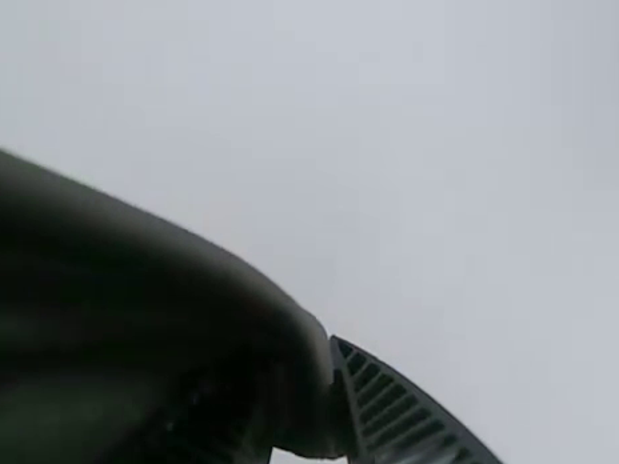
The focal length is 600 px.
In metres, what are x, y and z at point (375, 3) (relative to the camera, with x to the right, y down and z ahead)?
(0.054, -0.186, 0.487)

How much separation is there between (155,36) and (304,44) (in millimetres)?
119

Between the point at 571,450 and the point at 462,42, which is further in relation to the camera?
the point at 571,450

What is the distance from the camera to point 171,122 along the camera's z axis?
502mm

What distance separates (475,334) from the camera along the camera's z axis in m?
0.532

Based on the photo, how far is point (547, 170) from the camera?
509 mm

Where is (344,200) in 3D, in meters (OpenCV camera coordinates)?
(0.030, -0.027, 0.513)

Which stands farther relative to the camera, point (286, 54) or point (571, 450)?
point (571, 450)

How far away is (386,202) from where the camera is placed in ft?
1.683

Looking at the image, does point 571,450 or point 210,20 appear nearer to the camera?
point 210,20

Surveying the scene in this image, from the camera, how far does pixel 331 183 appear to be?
1.675ft

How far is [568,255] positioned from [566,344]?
0.272ft

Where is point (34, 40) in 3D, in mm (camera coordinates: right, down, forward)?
(-216, -151, 491)

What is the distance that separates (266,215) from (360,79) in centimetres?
13.9

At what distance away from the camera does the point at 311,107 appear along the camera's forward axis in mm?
500

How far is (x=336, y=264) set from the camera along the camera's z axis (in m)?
0.522

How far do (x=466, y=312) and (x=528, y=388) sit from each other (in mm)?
95

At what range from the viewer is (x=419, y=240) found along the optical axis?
1.702 feet

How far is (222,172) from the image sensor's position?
50.9 centimetres

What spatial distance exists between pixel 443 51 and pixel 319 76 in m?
0.105

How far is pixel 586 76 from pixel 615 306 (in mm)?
206
